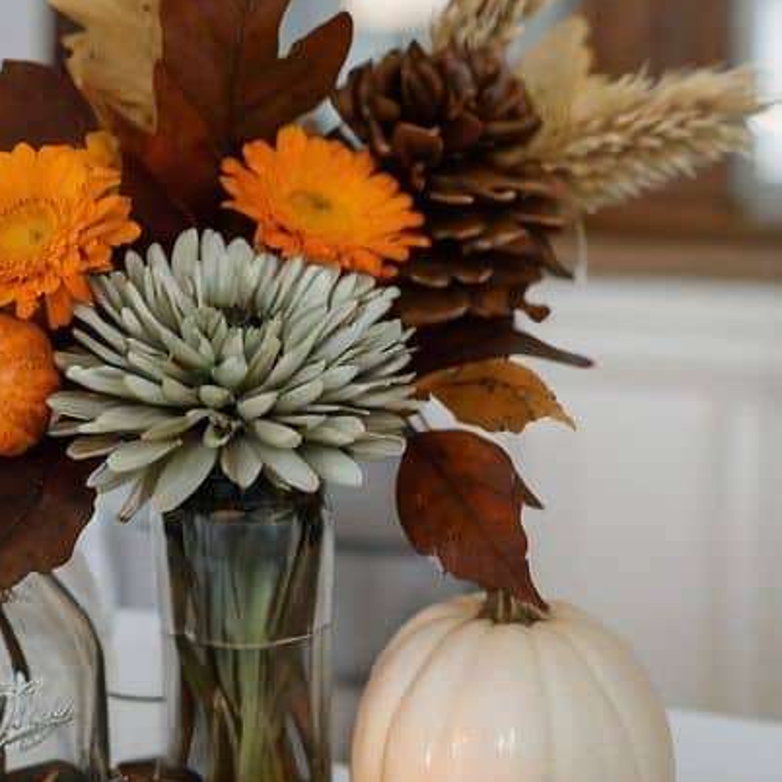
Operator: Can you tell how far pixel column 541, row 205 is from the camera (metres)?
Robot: 1.129 metres.
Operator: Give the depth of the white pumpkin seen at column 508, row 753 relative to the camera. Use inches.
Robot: 43.8 inches.
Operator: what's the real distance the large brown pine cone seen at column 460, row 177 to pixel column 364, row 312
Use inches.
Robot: 3.3 inches.
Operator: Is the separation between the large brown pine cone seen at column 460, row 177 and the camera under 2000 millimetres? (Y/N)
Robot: Y.
